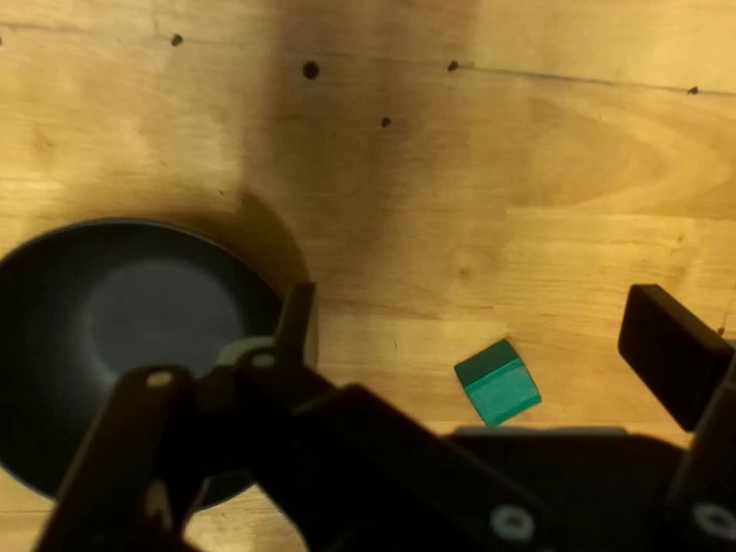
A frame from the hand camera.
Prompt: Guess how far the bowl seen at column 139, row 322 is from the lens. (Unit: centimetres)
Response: Roughly 33.1cm.

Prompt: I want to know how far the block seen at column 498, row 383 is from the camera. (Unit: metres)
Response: Around 0.355m.

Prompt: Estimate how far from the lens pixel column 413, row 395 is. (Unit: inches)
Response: 14.3in from the camera.

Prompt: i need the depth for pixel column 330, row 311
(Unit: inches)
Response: About 13.4in from the camera.

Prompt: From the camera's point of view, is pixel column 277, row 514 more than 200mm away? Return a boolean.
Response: True

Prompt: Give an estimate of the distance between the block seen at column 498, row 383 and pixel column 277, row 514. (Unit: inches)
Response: Approximately 6.9in.

